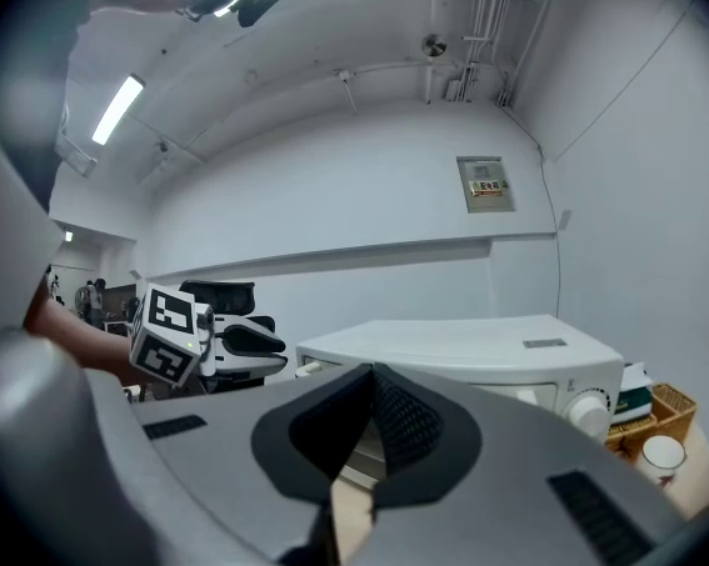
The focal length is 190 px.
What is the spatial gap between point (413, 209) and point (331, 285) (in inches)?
37.46

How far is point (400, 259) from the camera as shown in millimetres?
1537

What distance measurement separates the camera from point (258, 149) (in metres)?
1.83

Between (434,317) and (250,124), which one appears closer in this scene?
(434,317)

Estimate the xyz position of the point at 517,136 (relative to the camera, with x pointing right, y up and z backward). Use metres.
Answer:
(1.595, 1.445, -1.160)

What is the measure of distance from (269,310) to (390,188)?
63.86 inches

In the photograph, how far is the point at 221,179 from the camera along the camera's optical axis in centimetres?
195.0

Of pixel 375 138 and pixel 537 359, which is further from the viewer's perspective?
pixel 375 138

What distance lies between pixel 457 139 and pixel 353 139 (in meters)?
1.00

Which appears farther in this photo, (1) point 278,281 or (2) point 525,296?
(1) point 278,281

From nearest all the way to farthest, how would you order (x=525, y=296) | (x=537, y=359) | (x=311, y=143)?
(x=537, y=359)
(x=525, y=296)
(x=311, y=143)

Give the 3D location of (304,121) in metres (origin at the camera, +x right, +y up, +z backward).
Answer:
(-0.606, 1.813, -1.700)

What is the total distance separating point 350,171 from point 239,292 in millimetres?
1391

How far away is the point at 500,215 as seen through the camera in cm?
123.6

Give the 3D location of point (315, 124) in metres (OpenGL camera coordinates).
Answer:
(-0.459, 1.723, -1.662)

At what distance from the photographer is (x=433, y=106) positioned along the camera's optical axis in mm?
1371

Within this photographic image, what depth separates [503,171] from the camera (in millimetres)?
1225

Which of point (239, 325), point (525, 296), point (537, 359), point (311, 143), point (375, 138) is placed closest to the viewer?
point (537, 359)

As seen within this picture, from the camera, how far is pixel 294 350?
1.75m

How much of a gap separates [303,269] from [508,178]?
6.785 ft

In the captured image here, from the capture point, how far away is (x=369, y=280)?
62.80 inches

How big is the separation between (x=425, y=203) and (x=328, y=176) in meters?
0.92

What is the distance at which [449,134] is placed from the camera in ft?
4.39
